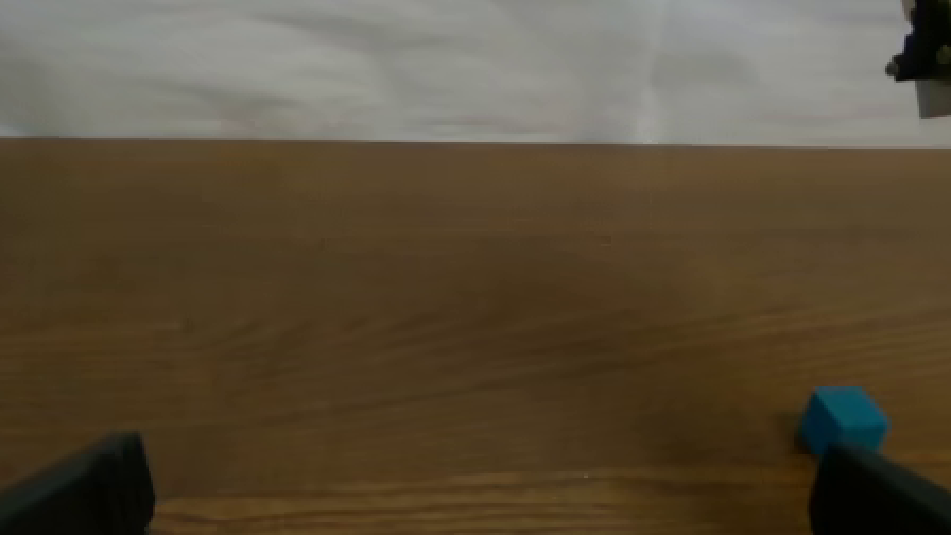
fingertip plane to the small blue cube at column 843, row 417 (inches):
7.5
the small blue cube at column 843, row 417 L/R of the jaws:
right
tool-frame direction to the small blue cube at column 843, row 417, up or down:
down
